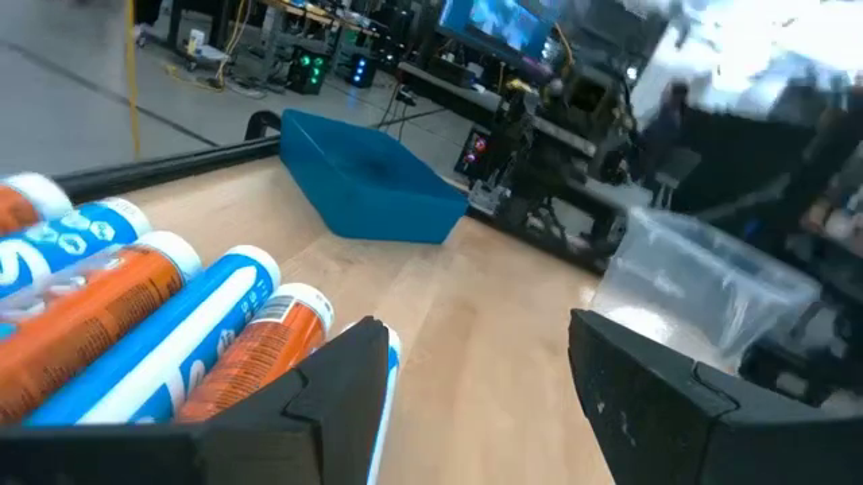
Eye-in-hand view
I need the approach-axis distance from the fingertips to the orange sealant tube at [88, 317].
9.4 centimeters
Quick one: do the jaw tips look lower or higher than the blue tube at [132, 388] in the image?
higher
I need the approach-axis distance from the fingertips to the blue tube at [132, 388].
6.4 centimeters
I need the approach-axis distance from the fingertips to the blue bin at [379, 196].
36.7 centimeters
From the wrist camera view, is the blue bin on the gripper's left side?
yep
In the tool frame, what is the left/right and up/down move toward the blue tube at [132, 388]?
left 14.7 centimeters; down 7.1 centimeters
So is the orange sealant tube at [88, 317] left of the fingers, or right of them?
left
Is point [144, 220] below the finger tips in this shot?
nope
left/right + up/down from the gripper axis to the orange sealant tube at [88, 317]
left 18.4 centimeters; down 5.1 centimeters
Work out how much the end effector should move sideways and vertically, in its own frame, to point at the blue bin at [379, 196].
left 7.2 centimeters; down 5.4 centimeters
